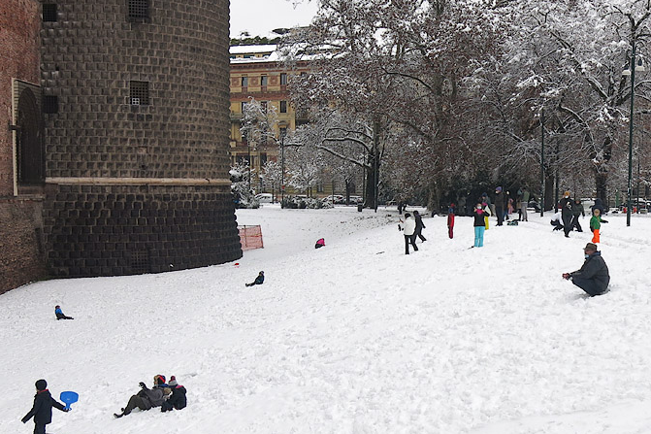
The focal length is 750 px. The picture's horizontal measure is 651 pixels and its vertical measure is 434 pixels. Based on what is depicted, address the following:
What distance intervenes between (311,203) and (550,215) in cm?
3083

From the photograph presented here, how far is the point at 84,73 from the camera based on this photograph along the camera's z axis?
2787 centimetres

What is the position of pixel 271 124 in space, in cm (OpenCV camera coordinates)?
(-559, -943, 7683)

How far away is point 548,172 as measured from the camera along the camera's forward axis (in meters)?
38.4

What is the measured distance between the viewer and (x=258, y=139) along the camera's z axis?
241 feet

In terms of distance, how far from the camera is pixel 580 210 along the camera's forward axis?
2330cm

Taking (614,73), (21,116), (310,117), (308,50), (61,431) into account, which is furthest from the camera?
(310,117)

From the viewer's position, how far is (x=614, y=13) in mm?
36728

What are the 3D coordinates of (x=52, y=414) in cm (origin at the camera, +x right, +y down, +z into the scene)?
(-460, 332, 1244)

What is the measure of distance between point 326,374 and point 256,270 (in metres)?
15.7

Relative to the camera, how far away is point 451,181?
127ft

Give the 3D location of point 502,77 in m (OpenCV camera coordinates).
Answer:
(9.11, -7.21, 39.11)

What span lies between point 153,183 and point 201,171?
224cm

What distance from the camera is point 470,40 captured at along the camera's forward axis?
120ft

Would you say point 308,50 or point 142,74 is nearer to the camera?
point 142,74

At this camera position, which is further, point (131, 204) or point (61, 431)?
point (131, 204)

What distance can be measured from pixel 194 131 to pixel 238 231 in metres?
5.71

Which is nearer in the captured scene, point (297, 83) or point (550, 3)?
point (550, 3)

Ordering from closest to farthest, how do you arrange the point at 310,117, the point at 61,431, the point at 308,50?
1. the point at 61,431
2. the point at 308,50
3. the point at 310,117

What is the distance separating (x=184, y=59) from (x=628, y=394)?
23.5 metres

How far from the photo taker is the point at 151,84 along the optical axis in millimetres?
28652

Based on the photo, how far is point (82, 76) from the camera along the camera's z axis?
91.4 ft

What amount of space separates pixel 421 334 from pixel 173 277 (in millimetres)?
15575
